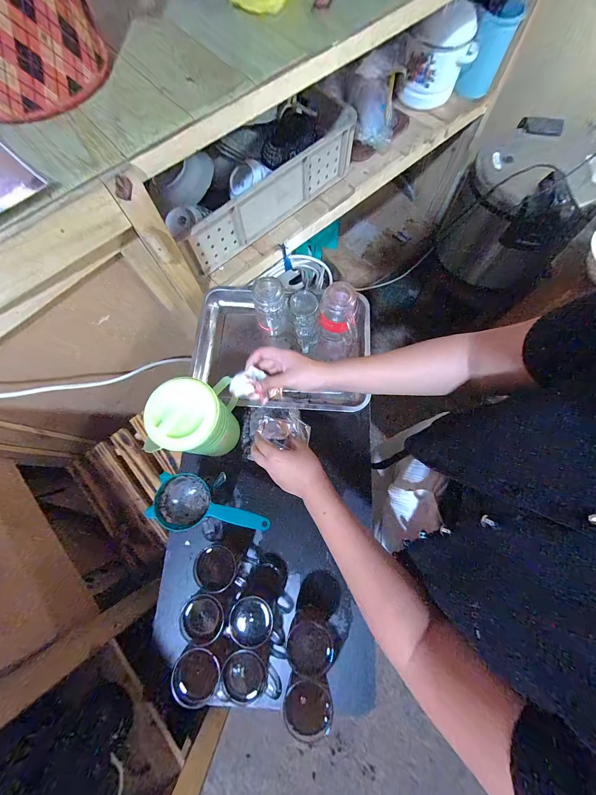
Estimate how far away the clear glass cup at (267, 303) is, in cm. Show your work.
Edges: (268, 277), (270, 336)
Real span ≈ 12.9 cm
Apparent span = √((270 - 268)² + (336 - 277)²) = 59 px
Focal length ≈ 280 px
Distance from the camera = focal length · real span / apparent span = 280 · 12.9 / 59 = 61.2 cm
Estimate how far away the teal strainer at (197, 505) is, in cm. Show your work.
Edges: (146, 517), (267, 518)
Real span ≈ 19.5 cm
Apparent span = √((267 - 146)² + (518 - 517)²) = 121 px
Distance from the camera = focal length · real span / apparent span = 280 · 19.5 / 121 = 45.1 cm
